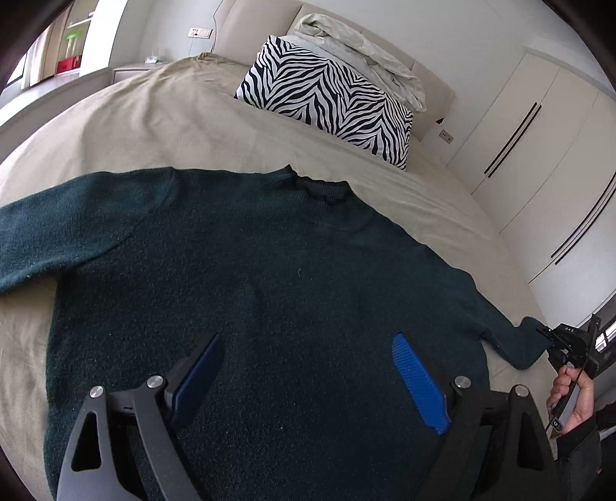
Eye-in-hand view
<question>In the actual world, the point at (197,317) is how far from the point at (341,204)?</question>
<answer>24.9 centimeters</answer>
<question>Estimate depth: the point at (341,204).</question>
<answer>32.7 centimeters</answer>
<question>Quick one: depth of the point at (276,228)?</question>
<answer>24.7 centimeters</answer>
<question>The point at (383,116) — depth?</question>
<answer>62.9 centimeters</answer>
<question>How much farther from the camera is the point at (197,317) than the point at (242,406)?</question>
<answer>2.2 centimeters</answer>
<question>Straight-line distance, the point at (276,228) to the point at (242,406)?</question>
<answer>17.5 centimeters</answer>
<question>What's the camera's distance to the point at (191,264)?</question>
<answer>17.4 centimeters</answer>
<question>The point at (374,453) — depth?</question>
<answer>13.9 centimeters</answer>
